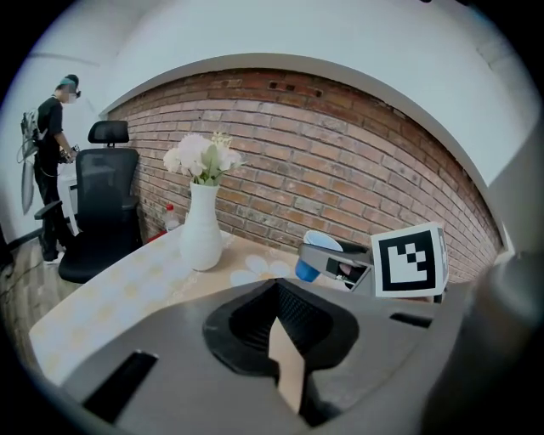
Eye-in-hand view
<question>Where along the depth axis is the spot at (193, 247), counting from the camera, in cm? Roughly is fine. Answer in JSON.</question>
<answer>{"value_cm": 24}</answer>
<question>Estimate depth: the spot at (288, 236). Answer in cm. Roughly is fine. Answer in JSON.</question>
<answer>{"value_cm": 59}</answer>
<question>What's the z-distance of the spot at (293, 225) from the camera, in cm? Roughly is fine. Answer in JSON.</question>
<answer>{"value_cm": 57}</answer>
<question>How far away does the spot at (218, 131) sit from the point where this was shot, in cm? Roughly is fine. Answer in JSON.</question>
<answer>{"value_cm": 51}</answer>
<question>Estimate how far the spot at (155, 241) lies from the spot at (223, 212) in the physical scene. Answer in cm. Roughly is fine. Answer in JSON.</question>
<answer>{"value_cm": 35}</answer>
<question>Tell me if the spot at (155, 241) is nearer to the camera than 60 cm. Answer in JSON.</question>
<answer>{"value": true}</answer>
